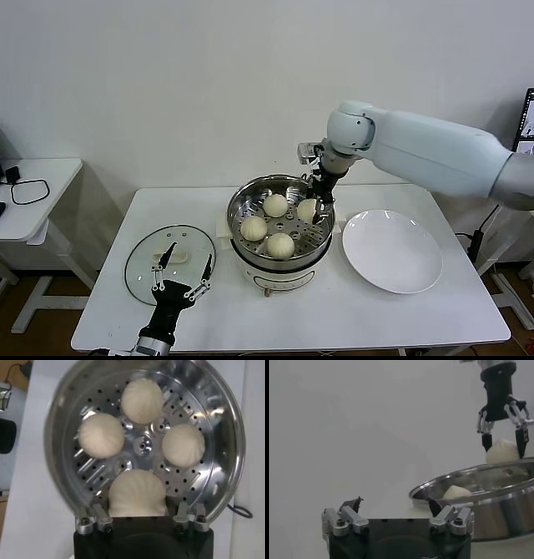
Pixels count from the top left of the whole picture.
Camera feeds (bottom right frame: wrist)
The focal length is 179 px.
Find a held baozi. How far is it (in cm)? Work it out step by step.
Location: (502, 451)
Edges: (500, 439), (503, 462)
Apparent size = sqrt((503 - 500)^2 + (462 - 439)^2) = 23 px
Physical size ≈ 4.9 cm
Depth = focal length * physical size / apparent size = 179 * 4.9 / 23 = 38.1 cm
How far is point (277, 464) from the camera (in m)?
0.620
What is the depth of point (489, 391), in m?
0.386
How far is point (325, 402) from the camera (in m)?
0.642
